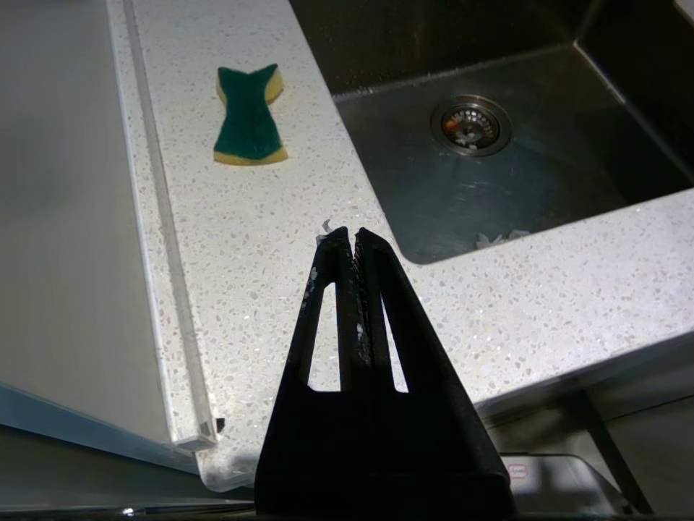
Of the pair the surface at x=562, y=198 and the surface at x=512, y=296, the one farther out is the surface at x=562, y=198.
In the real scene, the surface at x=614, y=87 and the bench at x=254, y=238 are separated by 54cm, point to point.
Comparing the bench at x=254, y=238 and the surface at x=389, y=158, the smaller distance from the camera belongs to the bench at x=254, y=238.
